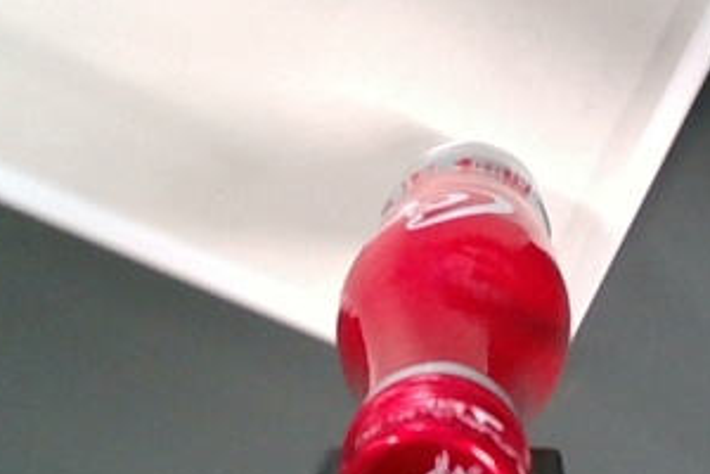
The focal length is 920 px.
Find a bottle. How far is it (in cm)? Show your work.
Position in the image: (457, 302)
Edge pixels: (344, 367), (562, 367)
Size in pixels = 562 - 344 = 218 px
Actual size ≈ 4.2 cm
Distance from the camera = focal length * actual size / size in pixels = 920 * 4.2 / 218 = 17.7 cm
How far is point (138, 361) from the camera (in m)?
0.361
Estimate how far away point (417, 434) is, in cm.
12.4
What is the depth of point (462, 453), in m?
0.123
